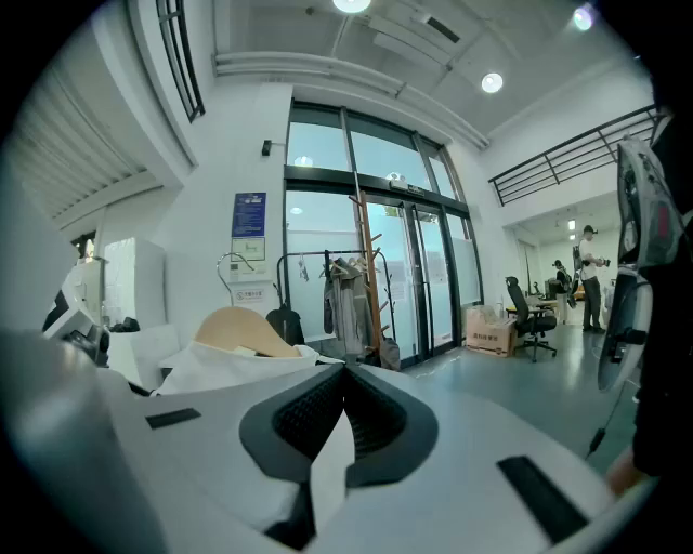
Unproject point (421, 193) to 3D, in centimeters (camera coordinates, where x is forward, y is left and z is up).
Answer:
(233.9, -122.4, 140.8)

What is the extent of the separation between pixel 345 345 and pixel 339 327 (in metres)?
0.18

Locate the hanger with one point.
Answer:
(245,327)

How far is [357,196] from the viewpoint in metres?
1.94

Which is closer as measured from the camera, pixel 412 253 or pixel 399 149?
pixel 412 253

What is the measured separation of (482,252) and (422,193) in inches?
71.39

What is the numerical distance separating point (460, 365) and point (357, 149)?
3.42 meters

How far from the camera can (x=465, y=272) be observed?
2661mm

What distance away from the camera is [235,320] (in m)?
0.15

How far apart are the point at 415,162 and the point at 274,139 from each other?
247.3cm

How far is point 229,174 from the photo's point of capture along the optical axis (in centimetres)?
123.5

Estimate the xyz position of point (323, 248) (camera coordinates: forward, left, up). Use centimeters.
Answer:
(182.6, 26.2, 35.7)

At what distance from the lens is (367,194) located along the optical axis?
206.5 centimetres

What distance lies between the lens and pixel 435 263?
2374mm

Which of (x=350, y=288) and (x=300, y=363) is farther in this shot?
(x=350, y=288)

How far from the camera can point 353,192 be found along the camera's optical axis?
2.00 m

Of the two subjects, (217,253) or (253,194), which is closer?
(217,253)

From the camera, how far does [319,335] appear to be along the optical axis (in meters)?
1.68
